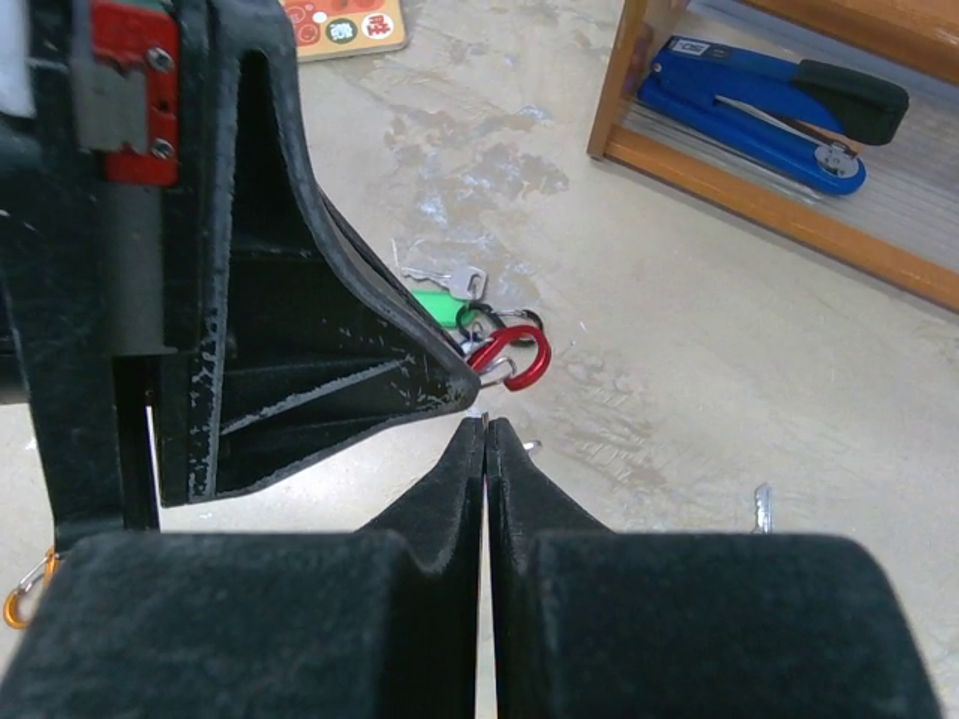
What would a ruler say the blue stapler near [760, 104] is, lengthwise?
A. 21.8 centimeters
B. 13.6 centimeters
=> B.
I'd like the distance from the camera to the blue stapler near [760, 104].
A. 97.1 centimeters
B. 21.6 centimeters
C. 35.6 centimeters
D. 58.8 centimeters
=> C.
